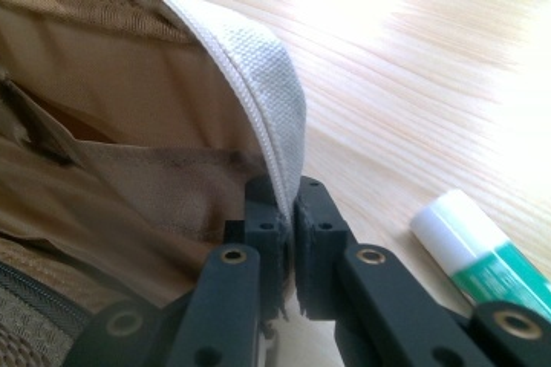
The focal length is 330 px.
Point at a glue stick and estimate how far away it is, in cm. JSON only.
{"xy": [496, 265], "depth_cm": 11.9}
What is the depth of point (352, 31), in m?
0.24
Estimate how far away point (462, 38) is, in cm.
22.6
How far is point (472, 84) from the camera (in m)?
0.20
